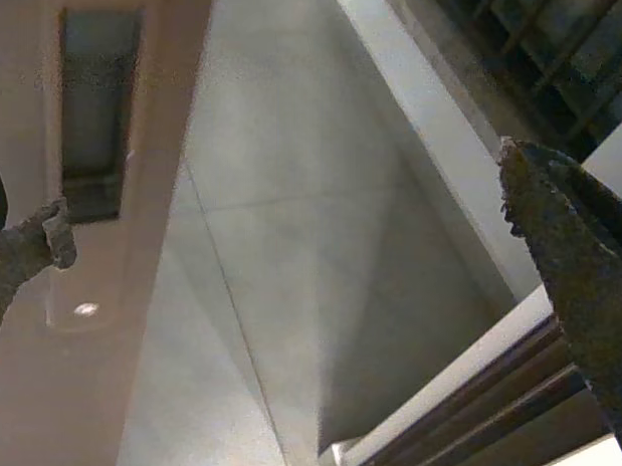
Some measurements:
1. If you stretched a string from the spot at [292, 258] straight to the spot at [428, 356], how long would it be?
Somewhere around 1 ft.
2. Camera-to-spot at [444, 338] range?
Estimated at 5 ft.
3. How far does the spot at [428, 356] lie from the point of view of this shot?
It's 5 ft away.
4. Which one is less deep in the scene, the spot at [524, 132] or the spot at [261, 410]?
The spot at [261, 410] is closer.
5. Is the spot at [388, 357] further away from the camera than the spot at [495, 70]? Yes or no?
No
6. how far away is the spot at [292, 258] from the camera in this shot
Roughly 5 ft.
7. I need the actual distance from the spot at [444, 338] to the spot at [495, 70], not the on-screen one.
Approximately 2 ft.
